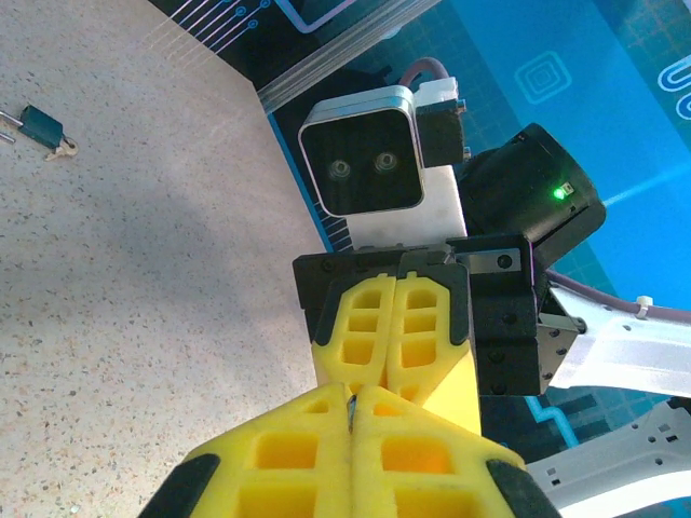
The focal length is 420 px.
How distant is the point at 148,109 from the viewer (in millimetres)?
466

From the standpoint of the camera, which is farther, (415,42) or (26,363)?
(415,42)

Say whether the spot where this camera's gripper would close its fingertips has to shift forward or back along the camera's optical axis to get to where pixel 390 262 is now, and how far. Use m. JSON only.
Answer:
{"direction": "forward", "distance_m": 0.085}

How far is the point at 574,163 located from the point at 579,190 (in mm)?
14

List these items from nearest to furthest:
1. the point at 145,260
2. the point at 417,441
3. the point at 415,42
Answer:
the point at 417,441
the point at 145,260
the point at 415,42

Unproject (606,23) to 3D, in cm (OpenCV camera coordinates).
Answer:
(43.8, -39.5, 69.8)

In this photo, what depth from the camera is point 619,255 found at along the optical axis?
683 millimetres

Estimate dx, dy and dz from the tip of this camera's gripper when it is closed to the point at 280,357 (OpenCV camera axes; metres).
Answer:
(-0.075, 0.078, 0.380)

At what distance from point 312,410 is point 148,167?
0.407 m

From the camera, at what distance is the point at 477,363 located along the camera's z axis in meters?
0.179

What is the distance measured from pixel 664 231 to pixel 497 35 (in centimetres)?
44.2

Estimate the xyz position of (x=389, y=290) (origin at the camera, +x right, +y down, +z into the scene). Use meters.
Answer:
(0.016, 0.012, 0.152)

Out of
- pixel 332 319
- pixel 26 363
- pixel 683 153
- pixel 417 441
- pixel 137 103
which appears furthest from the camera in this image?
pixel 683 153

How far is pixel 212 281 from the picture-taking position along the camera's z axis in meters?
0.427

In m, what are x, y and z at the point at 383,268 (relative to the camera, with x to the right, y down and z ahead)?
(0.016, 0.004, 0.177)

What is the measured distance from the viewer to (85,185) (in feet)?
1.096

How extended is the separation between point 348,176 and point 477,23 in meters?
0.768

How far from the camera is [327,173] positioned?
0.535ft

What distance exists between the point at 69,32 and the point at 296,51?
0.490 m

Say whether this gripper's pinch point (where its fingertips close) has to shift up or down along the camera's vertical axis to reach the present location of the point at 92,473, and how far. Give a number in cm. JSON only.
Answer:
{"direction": "down", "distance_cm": 8.9}

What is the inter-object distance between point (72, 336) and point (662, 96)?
2.786 feet

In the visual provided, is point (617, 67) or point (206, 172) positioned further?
point (617, 67)

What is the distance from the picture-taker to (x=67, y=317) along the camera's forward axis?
0.882 ft

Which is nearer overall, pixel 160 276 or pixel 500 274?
pixel 500 274

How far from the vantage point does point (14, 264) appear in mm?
254

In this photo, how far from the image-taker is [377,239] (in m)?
0.194

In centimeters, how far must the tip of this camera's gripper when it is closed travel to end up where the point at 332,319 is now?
5.4
